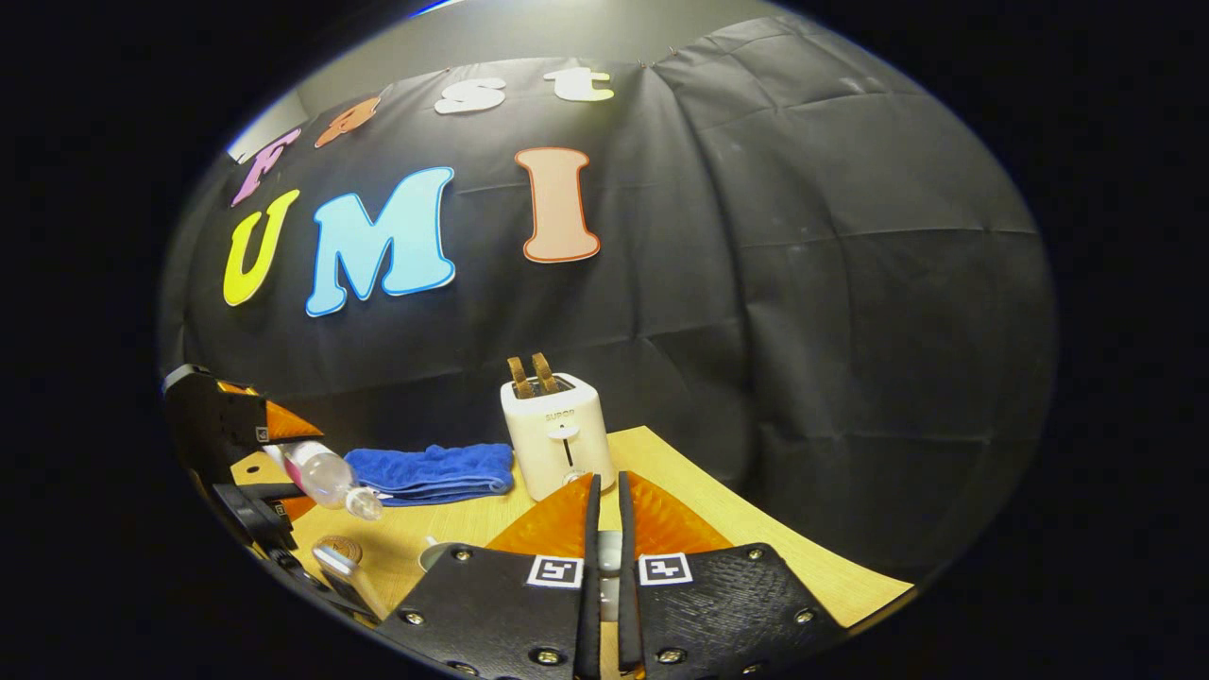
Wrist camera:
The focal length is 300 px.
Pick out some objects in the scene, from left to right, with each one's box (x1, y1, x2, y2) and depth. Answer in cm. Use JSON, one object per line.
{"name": "blue letter M", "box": [306, 167, 455, 317], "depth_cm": 44.3}
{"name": "blue towel", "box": [345, 444, 514, 506], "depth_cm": 37.6}
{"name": "white toaster", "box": [500, 373, 617, 502], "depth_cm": 33.0}

